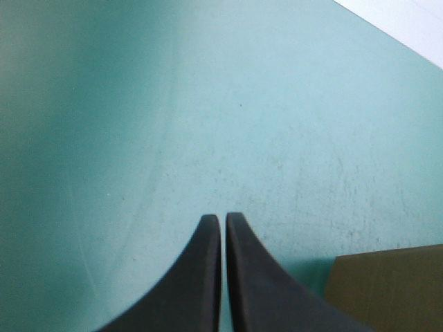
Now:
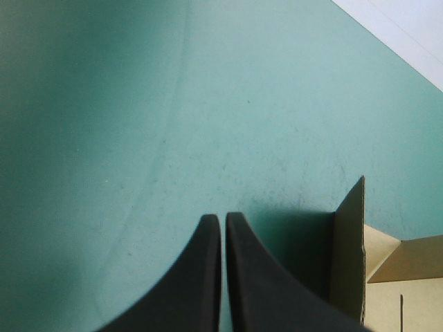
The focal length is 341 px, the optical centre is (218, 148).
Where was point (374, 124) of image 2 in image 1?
[371, 114]
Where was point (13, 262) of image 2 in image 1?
[28, 274]
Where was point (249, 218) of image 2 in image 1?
[248, 217]
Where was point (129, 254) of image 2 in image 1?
[134, 260]
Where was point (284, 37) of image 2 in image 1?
[274, 37]
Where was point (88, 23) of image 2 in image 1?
[81, 48]
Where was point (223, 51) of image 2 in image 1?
[212, 59]
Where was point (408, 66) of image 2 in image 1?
[405, 51]
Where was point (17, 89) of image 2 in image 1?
[20, 117]
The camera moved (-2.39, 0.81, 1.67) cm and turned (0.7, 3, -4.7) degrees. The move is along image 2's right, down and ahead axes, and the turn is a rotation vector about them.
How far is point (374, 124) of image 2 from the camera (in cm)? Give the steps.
Same point in image 1: (371, 114)
Lens distortion: small
Corrected for the turn = (371, 114) rotated by (-0.7, -3, 4.7) degrees = (352, 131)
Disparity in x = 352 − 374 = -22 px
Pixels from centre = 352 − 218 = 134 px
Depth = (focal length × move right − pixels from centre × move ahead) ÷ disparity = (341 × (-2.39) − 134 × 1.67) ÷ (-22) = (-814.99 − 223.78) ÷ (-22) = -1038.77 ÷ (-22) = 47.2 cm
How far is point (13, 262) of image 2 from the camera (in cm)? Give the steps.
Same point in image 1: (28, 274)
Lens distortion: small
Corrected for the turn = (28, 274) rotated by (-0.7, -3, 4.7) degrees = (-7, 266)
Disparity in x = -7 − 13 = -20 px
Pixels from centre = -7 − 218 = -225 px
Depth = (focal length × move right − pixels from centre × move ahead) ÷ disparity = (341 × (-2.39) − (-225) × 1.67) ÷ (-20) = (-814.99 − (-375.75)) ÷ (-20) = -439.24 ÷ (-20) = 22.0 cm
